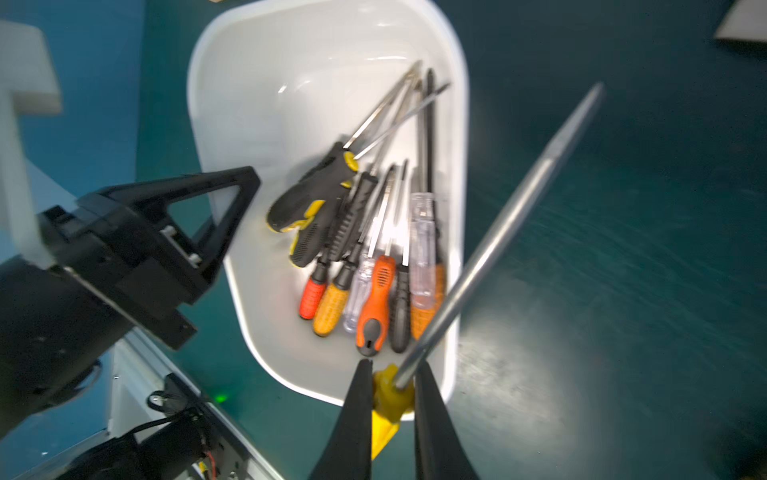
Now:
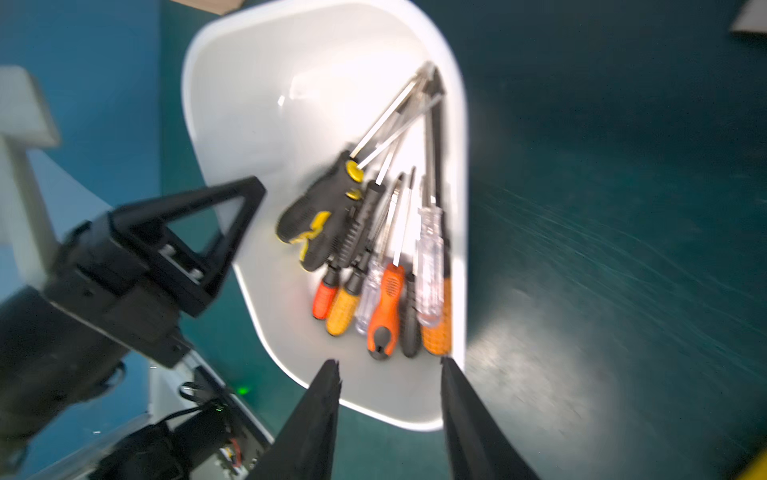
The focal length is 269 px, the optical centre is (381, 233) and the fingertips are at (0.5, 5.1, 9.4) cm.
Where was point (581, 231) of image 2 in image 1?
[579, 220]
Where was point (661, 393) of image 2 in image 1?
[658, 377]
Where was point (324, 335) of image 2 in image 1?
[311, 336]
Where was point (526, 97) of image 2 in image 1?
[529, 91]
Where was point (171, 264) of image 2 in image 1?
[171, 244]
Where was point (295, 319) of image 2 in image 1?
[281, 319]
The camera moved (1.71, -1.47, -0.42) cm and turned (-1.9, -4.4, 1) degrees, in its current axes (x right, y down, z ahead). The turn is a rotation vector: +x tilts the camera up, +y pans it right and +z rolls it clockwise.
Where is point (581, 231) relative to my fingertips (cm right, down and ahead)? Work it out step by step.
In image 1: (579, 220)
Lens distortion: small
Corrected for the turn = (579, 220) rotated by (1.9, 4.4, -1) degrees = (613, 206)
Disparity in x = 613 − 581 = 32 px
Pixels from centre = 613 − 381 = 232 px
Depth = (focal length × move right − pixels from centre × move ahead) / disparity = (269 × 1.71 − 232 × (-0.42)) / 32 = (459.99 − (-97.44)) / 32 = 557.43 / 32 = 17.4 cm
Right of the camera = (x − centre x) × depth / focal length = (581 − 381) × 17.4 / 269 = 12.9 cm
Down from the camera = (y − centre y) × depth / focal length = (231 − 233) × 17.4 / 269 = -0.1 cm
From the fingertips = (right, down, depth) − fingertips = (12.9, -0.1, 17.4) − (0.5, 5.1, 9.4) = (12.4, -5.2, 8.0) cm
Would closing now pinch that exact spot? no
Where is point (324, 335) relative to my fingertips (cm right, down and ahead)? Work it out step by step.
In image 1: (311, 336)
Lens distortion: small, but non-square pixels can throw off triangulation
Depth by eye ≈ 24.2 cm
Right of the camera ≈ -5.1 cm
Down from the camera ≈ 8.6 cm
From the fingertips = (right, down, depth) − fingertips = (-5.1, 8.6, 24.2) − (0.5, 5.1, 9.4) = (-5.6, 3.5, 14.8) cm
Would closing now pinch that exact spot? no
